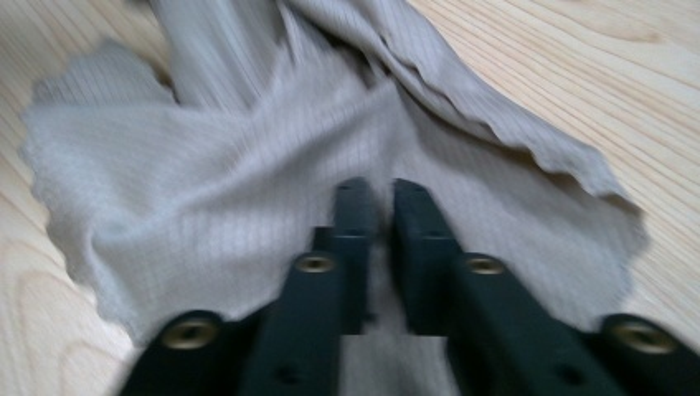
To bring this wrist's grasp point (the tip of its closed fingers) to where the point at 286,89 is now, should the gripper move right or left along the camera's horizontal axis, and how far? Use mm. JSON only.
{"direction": "left", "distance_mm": 31}

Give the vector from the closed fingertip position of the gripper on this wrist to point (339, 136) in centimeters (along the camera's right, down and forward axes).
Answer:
(-1.2, -2.9, 0.5)

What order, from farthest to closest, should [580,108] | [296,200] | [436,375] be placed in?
[580,108] → [296,200] → [436,375]

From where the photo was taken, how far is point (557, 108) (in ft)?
0.426

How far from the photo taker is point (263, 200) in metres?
0.107

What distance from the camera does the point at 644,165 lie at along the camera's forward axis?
11.9 cm

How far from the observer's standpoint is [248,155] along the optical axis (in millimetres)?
114

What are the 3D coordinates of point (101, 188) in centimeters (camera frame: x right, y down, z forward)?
(-7.6, -0.3, 11.0)

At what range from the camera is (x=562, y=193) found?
103 mm

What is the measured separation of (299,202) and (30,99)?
4.63 inches

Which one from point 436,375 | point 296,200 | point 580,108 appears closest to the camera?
point 436,375

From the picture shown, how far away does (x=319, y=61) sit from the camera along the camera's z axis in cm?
13.5

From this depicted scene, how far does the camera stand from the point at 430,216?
3.30 inches

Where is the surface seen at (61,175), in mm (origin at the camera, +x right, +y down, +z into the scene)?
(-90, -7, 112)

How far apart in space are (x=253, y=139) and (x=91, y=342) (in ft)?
0.256

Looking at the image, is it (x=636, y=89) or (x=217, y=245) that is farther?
(x=636, y=89)

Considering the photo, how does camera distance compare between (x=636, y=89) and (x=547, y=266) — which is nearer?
(x=547, y=266)

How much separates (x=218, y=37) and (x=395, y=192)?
3.74 inches

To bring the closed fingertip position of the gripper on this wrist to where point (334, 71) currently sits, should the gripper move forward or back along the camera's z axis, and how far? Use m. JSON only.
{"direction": "forward", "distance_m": 0.022}

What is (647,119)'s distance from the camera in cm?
12.6

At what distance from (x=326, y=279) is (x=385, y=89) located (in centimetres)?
8.1

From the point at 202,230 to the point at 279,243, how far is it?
23 millimetres

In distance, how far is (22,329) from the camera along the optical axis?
0.354 feet

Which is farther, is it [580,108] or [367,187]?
[580,108]

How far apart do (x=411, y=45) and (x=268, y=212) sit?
80mm

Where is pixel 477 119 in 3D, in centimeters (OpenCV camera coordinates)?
(4.1, -2.5, 11.3)

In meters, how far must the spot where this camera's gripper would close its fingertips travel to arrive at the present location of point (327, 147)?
0.030
